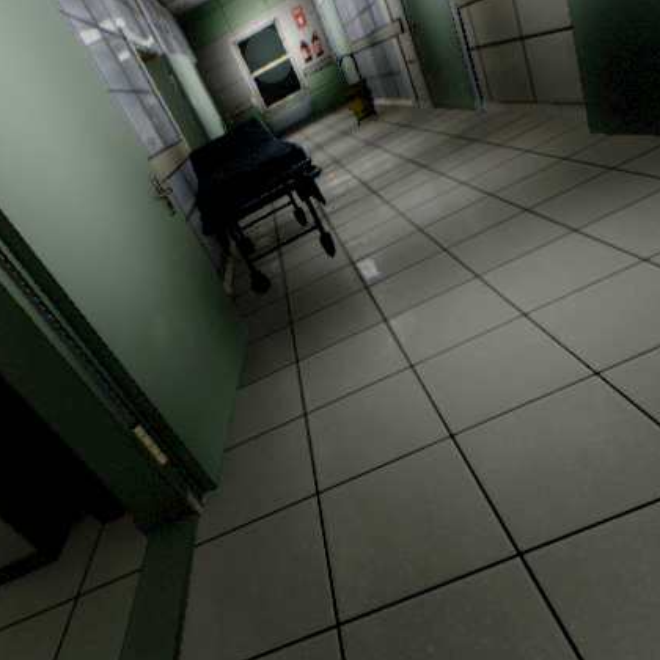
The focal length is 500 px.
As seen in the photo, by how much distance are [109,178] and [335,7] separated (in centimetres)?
984

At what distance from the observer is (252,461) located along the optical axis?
2038mm

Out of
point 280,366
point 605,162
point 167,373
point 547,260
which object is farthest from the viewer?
point 605,162

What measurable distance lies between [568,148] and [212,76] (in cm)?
1130

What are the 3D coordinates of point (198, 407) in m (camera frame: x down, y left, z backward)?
(0.33, 0.55, -2.07)

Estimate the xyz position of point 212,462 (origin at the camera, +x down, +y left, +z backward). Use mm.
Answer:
(544, 475, -1980)

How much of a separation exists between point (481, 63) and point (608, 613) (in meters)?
5.32

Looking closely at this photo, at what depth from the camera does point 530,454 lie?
148cm

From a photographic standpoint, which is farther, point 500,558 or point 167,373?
point 167,373

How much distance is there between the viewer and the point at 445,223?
11.0 ft

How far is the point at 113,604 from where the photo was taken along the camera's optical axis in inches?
65.4

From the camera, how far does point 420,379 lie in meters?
2.03

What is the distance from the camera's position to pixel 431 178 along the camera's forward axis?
4382mm

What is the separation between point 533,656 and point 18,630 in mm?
1808

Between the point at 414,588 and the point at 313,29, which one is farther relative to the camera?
the point at 313,29

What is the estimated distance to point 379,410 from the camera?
1.97 m

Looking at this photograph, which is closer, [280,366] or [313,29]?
[280,366]

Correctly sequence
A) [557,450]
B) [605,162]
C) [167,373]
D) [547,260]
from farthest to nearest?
1. [605,162]
2. [547,260]
3. [167,373]
4. [557,450]

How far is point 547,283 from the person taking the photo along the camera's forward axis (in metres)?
2.23

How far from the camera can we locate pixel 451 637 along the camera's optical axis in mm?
1121

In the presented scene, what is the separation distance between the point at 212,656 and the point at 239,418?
45.6 inches

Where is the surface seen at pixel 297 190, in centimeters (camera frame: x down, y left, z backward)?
(-87, 21, -328)

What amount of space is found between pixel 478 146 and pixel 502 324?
2.94 m
